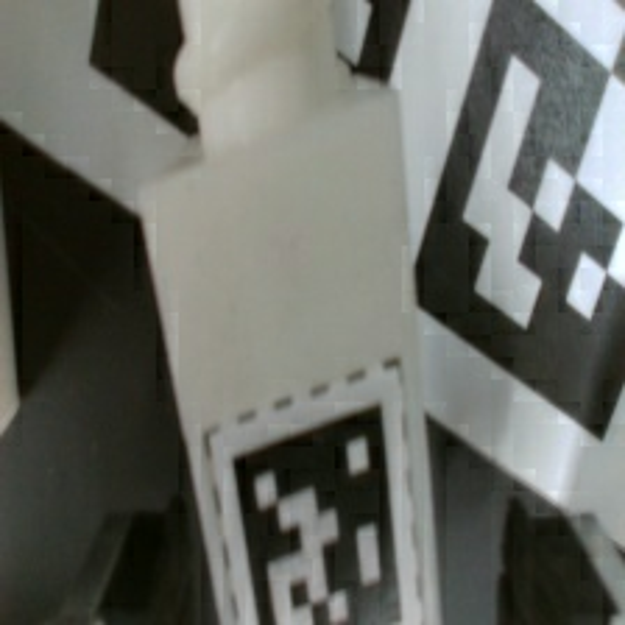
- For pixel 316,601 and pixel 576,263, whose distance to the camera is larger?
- Pixel 576,263.
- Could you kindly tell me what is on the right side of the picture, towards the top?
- It is a large black-and-white square-patterned marker on a white surface.
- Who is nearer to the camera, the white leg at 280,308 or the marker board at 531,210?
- The white leg.
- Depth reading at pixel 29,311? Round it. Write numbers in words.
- Three inches.
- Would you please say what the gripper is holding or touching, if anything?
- No clear contact is visible.
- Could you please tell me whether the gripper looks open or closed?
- It looks open.
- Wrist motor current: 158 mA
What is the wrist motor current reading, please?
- The wrist motor current is 158 mA.
